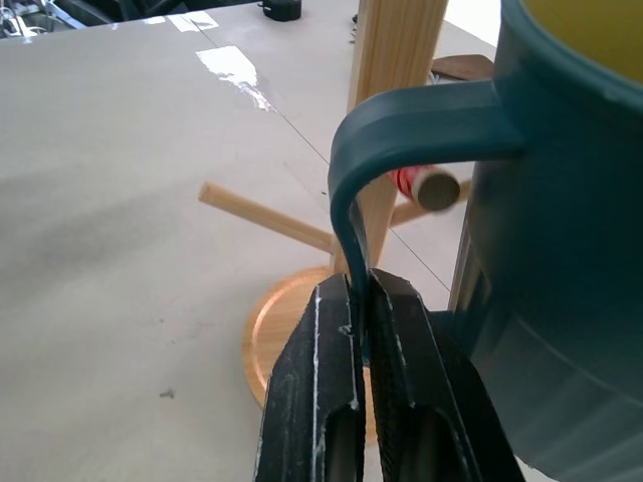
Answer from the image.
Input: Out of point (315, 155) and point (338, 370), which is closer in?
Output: point (338, 370)
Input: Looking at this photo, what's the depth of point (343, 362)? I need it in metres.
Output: 0.064 meters
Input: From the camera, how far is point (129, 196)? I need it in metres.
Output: 0.349 meters
